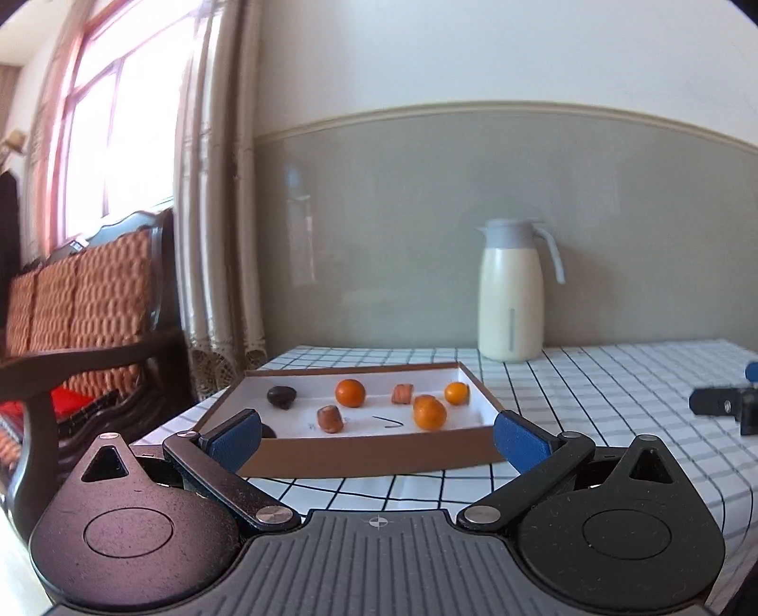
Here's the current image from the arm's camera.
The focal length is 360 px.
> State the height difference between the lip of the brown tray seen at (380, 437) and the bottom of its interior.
4.3 cm.
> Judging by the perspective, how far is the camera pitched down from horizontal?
9°.
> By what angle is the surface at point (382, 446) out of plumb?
0°.
